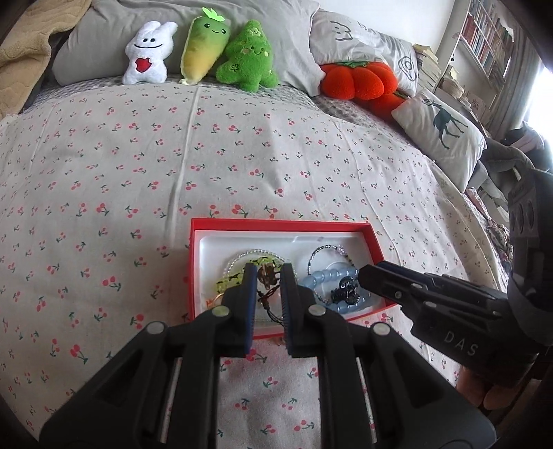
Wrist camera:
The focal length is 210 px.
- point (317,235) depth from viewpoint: 0.198 m.
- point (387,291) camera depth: 0.117 m.
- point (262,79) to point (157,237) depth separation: 0.271 m.
